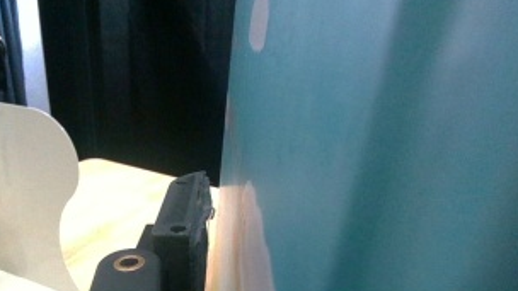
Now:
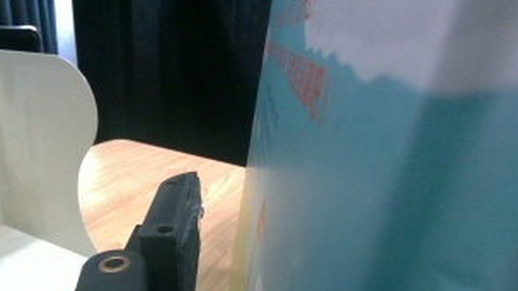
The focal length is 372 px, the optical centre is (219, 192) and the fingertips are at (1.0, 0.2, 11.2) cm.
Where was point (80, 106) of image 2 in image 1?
[59, 152]
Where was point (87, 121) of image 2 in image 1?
[67, 165]
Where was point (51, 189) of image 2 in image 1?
[30, 225]
